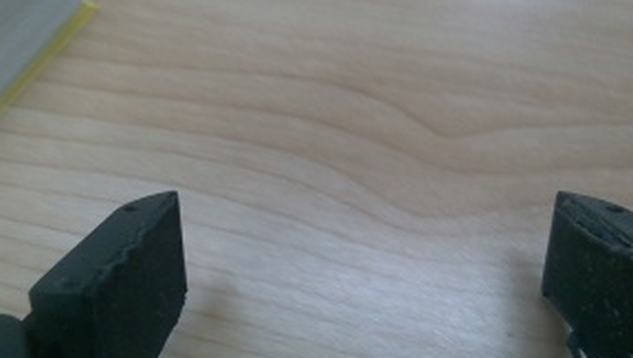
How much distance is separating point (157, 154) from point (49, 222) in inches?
1.29

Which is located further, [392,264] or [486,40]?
[486,40]

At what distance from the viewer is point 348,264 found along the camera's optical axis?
0.369ft

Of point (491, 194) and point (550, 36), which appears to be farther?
point (550, 36)

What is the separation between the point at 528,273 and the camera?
0.108 meters

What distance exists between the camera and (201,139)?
135 millimetres

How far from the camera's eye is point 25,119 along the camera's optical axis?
143 mm

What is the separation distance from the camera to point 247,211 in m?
0.122

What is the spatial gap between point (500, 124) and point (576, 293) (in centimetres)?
6.0

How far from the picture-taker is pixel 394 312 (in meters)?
0.106

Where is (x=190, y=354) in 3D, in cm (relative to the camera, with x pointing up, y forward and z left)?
(-3.9, 10.5, 2.8)

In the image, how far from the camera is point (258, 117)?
0.137 metres

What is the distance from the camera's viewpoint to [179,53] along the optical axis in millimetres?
152

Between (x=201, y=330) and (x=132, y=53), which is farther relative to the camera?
(x=132, y=53)

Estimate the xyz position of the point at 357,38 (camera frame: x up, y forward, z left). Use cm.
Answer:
(4.4, 15.0, -1.3)

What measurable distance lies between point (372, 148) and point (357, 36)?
0.043 metres

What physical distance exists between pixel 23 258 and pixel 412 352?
0.324 ft

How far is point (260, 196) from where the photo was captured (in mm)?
124

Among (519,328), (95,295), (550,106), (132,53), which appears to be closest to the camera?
(95,295)

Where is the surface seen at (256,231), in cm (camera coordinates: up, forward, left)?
(-1.3, 11.9, 1.5)

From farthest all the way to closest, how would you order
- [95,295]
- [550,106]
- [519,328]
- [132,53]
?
[132,53], [550,106], [519,328], [95,295]

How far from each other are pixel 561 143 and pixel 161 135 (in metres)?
0.110

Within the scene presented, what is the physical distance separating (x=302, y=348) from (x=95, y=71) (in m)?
0.108
